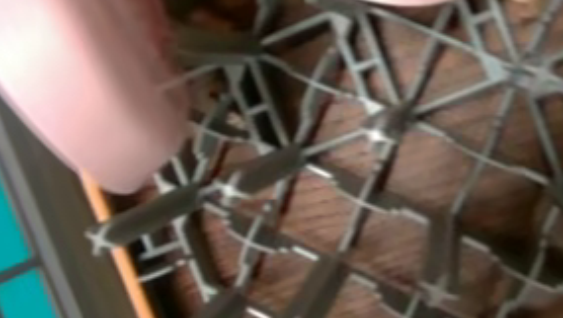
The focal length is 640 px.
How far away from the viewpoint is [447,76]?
0.269 metres

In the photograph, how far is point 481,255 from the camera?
278 millimetres

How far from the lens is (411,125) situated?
0.273 meters

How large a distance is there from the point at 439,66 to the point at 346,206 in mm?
76

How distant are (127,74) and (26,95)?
0.074 ft

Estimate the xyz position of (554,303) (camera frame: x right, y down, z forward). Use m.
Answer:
(0.119, 0.063, 0.272)

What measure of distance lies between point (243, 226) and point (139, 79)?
0.152 m

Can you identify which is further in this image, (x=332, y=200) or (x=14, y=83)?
(x=332, y=200)

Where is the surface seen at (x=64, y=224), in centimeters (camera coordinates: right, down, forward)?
(-9.5, 2.9, 29.1)

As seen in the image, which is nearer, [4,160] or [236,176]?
[236,176]

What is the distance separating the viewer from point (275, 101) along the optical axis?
29.0cm

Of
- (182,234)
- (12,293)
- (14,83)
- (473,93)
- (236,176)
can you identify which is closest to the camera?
(14,83)

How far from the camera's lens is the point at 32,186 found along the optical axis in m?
0.282

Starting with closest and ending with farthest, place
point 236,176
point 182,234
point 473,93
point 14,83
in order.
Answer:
1. point 14,83
2. point 236,176
3. point 473,93
4. point 182,234

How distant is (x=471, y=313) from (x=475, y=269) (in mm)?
20

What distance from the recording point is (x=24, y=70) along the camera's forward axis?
0.134m

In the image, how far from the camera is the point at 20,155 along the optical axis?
11.14 inches

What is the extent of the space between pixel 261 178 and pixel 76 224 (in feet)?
0.350

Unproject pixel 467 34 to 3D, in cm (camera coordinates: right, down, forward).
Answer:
(7.8, -5.2, 26.2)

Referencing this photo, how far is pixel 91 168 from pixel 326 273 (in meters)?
0.128

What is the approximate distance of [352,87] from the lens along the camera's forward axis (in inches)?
11.13

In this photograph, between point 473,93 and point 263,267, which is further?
point 263,267

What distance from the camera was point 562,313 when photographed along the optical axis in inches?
10.68
